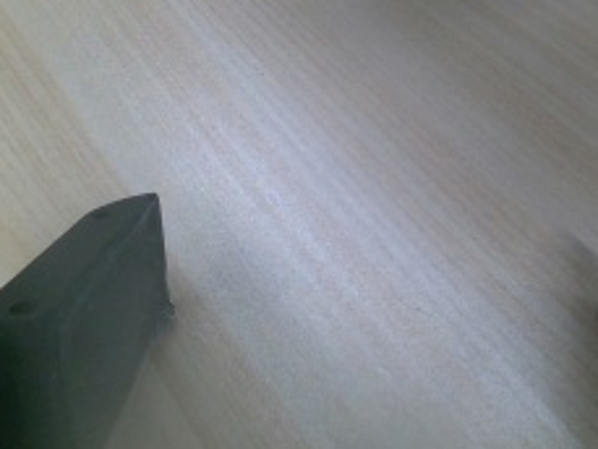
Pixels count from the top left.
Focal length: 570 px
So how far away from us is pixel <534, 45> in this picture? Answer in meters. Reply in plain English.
The depth at pixel <534, 45> is 0.13 meters.
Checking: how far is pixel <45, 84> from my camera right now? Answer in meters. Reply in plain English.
The distance between the lens and pixel <45, 84> is 0.13 meters.
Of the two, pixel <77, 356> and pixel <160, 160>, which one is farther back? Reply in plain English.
Depth comparison of pixel <77, 356> and pixel <160, 160>: the farther is pixel <160, 160>.
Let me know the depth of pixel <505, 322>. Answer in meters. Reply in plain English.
Pixel <505, 322> sits 0.10 meters from the camera.
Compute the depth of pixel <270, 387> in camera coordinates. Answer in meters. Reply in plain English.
Pixel <270, 387> is at a depth of 0.10 meters.
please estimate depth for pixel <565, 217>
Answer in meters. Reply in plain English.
In camera coordinates, pixel <565, 217> has a depth of 0.11 meters.
